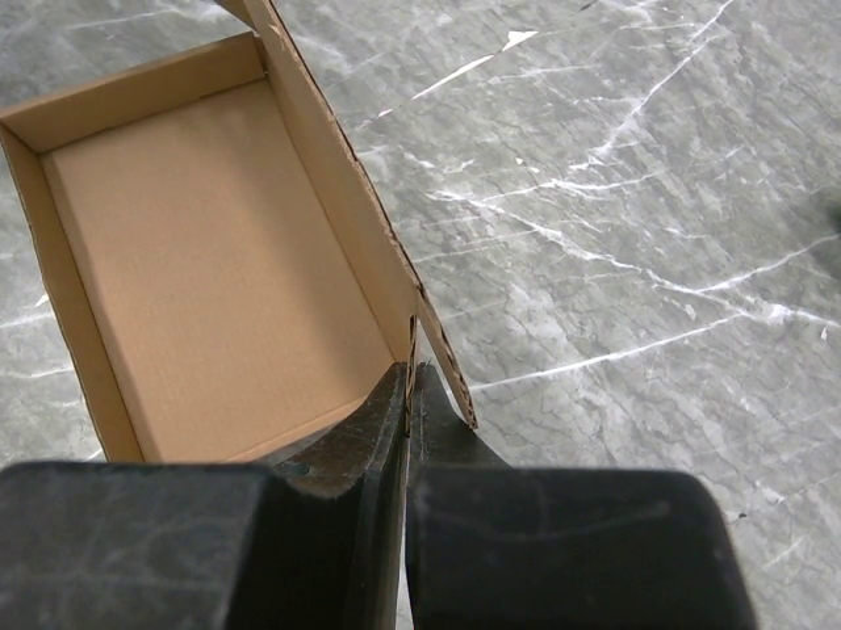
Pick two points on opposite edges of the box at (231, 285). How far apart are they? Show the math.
Real size ≈ 20.3 cm
Edge pixels: (141, 65), (294, 439)
Size in pixels = √((294 - 141)² + (439 - 65)²) = 404 px
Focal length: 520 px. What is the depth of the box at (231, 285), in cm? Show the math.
Depth = focal length · real size / size in pixels = 520 · 20.3 / 404 = 26.1 cm
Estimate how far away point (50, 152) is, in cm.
26.9
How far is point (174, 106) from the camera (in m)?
0.282
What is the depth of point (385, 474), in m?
0.077
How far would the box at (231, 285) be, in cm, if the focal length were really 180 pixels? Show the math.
Depth = focal length · real size / size in pixels = 180 · 20.3 / 404 = 9.0 cm
